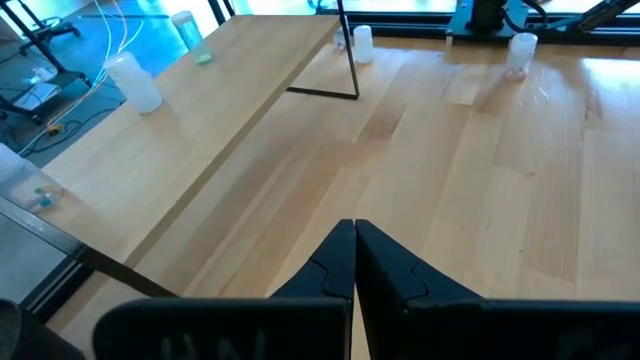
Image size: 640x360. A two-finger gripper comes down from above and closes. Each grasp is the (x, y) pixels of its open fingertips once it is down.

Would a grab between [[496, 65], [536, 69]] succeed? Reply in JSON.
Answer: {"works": false, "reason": "misses"}

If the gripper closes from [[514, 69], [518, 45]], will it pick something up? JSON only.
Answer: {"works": true}

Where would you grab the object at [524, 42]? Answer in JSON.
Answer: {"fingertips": [[499, 56], [538, 58]]}

